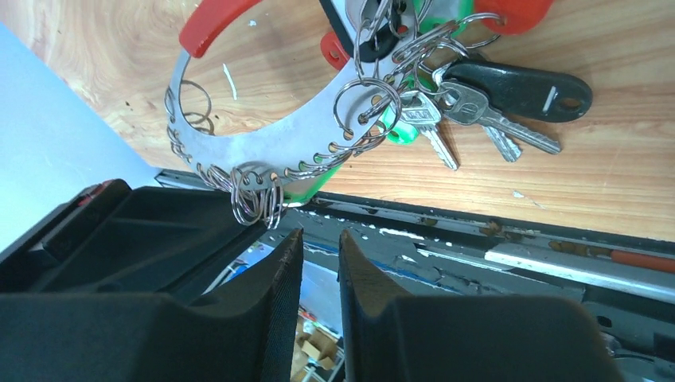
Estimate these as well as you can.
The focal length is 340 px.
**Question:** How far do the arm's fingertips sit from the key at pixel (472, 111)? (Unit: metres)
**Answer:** 0.080 m

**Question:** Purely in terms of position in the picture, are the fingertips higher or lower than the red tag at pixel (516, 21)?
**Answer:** lower

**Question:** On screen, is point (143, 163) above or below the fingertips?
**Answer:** above

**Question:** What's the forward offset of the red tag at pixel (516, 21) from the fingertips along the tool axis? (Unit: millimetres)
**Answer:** 26 mm

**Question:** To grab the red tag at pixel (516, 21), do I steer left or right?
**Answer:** right

